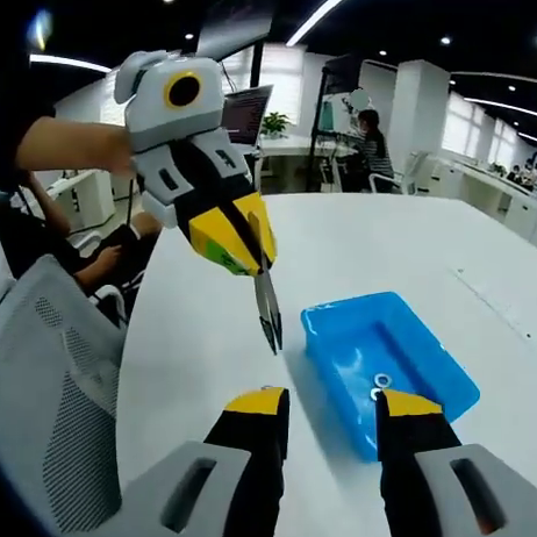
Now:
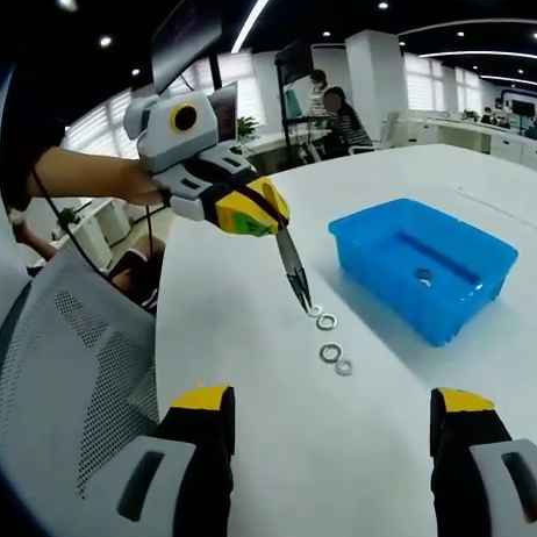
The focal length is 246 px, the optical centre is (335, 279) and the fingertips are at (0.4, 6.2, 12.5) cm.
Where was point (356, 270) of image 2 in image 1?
[317, 360]
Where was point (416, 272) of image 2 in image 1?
[376, 380]
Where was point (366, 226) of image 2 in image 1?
[341, 318]
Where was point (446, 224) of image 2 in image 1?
[424, 340]
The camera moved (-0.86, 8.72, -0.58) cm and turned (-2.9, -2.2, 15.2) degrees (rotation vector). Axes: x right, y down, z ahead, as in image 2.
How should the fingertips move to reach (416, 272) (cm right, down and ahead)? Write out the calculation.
Same point in image 1: (376, 380)
Lens distortion: too large to triangulate
Depth ≈ 25.8 cm
Right of the camera ≈ 8.9 cm
Down from the camera ≈ -0.8 cm
Offset = (right, down, depth) - fingertips = (8.9, -0.8, 25.8) - (0.4, 6.2, 12.5) = (8.5, -7.0, 13.3) cm
Between the fingers? no
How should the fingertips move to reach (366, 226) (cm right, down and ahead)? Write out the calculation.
Same point in image 1: (341, 318)
Lens distortion: small
Corrected for the turn = (341, 318) rotated by (2.9, 2.2, -15.2) degrees = (359, 301)
Shift in y = 301 - 226 = 75 px
Pixels from centre = 301 - 279 = 22 px
Depth = (focal length · move down - pixels from centre · move ahead) / shift = (246 · 8.72 - 22 · (-0.58)) / 75 = (2145.12 - (-12.76)) / 75 = 2157.88 / 75 = 28.8 cm
Right of the camera ≈ 3.7 cm
Down from the camera ≈ -6.5 cm
Offset = (right, down, depth) - fingertips = (3.7, -6.5, 28.8) - (0.4, 6.2, 12.5) = (3.3, -12.7, 16.3) cm
Between the fingers? no
